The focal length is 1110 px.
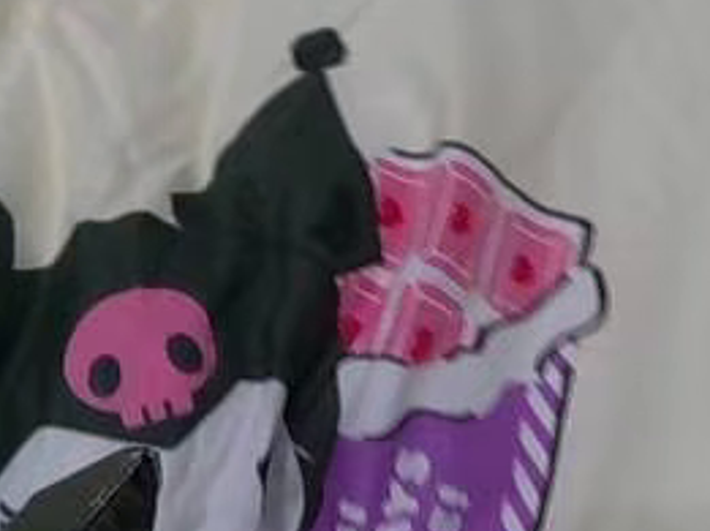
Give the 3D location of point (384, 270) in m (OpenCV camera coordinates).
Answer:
(0.008, 0.002, 0.304)

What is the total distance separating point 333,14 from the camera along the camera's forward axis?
1.176 feet

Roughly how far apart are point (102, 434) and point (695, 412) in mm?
155

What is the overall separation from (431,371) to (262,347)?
0.046m

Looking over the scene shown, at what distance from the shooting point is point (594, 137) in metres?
0.336

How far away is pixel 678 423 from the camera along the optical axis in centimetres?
29.0

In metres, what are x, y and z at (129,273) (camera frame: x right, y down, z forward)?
(-0.059, 0.002, 0.292)

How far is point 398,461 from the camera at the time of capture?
0.284 meters

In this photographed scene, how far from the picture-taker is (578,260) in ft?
1.041

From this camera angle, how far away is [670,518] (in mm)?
279

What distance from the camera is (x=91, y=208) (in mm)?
310

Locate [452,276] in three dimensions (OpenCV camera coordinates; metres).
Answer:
(0.027, 0.003, 0.306)

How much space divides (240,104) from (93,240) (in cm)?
6.7

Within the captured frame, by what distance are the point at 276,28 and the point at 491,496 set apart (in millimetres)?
166

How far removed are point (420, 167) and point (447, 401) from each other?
2.80 inches

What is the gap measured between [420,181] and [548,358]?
6.3cm

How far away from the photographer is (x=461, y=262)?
1.014ft

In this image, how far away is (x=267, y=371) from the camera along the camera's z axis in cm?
28.5
